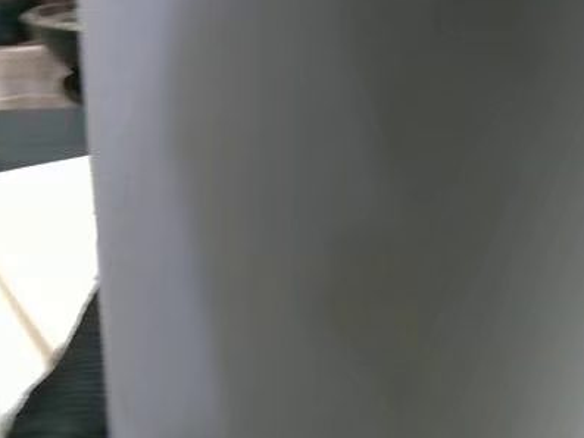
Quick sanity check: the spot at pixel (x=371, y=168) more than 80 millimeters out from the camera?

No

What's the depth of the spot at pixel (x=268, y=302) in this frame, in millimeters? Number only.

53

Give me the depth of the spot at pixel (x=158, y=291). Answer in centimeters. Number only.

5.6

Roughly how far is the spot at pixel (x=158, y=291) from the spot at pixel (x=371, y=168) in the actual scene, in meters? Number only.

0.023

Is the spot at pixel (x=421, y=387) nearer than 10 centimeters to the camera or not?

Yes

